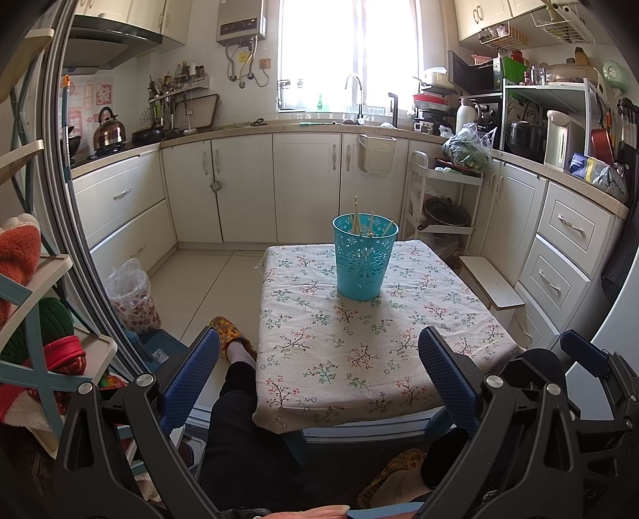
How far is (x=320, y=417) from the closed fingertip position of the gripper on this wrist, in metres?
0.267

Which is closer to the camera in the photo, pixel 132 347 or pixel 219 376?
pixel 132 347

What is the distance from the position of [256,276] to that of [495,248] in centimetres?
126.0

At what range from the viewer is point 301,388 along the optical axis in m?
0.334

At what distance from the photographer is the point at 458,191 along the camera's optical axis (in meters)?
1.245

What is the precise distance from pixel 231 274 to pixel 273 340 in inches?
40.02

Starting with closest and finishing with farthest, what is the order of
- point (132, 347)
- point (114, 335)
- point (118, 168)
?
point (114, 335) < point (132, 347) < point (118, 168)

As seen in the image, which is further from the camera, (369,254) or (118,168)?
(118,168)

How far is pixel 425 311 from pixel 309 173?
1036mm

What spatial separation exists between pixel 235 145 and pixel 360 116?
2.815 feet

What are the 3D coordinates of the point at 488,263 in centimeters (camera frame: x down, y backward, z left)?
(2.2, -97.6, -82.2)

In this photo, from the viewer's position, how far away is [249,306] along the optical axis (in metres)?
1.127

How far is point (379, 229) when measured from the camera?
54.2cm

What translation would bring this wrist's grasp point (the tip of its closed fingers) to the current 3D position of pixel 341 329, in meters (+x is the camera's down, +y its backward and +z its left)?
(0.098, -0.322, -0.046)

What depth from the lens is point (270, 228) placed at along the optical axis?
147.4 cm

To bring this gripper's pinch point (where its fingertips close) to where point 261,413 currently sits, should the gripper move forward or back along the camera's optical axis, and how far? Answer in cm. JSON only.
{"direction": "forward", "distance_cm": 17.0}

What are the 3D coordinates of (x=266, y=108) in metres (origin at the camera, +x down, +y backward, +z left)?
(-1.122, -1.557, 0.379)

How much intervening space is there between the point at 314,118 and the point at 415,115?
30.03 inches

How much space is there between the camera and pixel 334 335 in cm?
43.7

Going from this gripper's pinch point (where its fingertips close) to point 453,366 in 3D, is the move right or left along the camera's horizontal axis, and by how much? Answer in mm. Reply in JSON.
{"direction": "right", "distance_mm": 53}

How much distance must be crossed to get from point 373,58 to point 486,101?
906 millimetres

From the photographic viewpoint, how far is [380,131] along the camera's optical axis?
114.5 cm

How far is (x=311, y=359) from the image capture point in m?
0.386

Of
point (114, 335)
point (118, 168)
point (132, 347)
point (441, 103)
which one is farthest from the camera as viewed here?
point (441, 103)

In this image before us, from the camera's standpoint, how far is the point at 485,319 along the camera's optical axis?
43.9 cm

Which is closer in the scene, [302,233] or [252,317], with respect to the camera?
[252,317]

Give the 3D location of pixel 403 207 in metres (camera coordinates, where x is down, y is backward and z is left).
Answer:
(-0.303, -1.356, -0.503)
